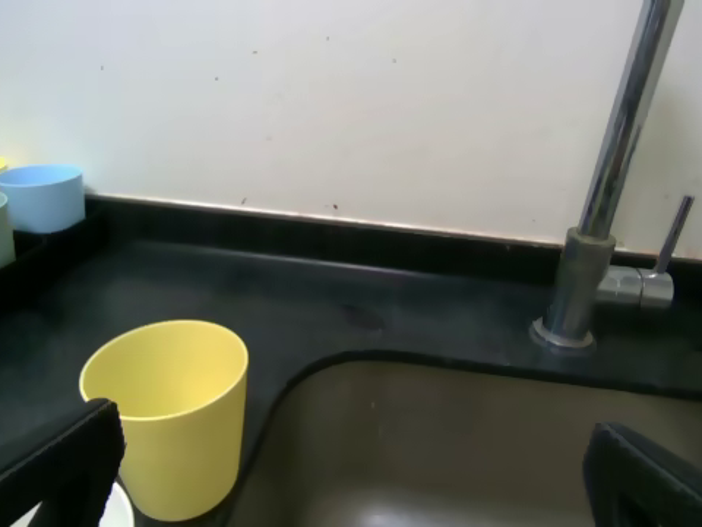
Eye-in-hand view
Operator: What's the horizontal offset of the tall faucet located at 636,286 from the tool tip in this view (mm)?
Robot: Close to 207 millimeters right.
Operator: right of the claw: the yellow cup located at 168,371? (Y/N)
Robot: N.
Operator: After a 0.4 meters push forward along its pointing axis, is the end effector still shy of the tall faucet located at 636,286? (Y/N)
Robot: N.
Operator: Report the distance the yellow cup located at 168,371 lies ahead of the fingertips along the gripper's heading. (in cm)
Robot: Roughly 12 centimeters ahead of the tips.
